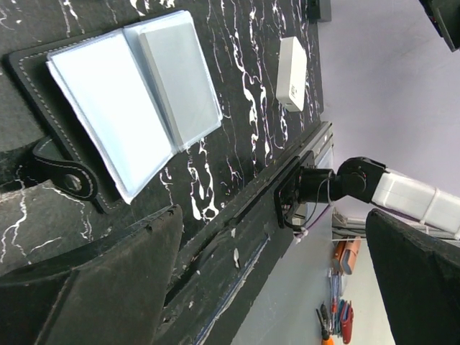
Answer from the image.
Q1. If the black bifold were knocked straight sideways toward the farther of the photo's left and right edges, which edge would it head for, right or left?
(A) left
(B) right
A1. B

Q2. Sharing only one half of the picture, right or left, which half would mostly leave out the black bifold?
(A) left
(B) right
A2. B

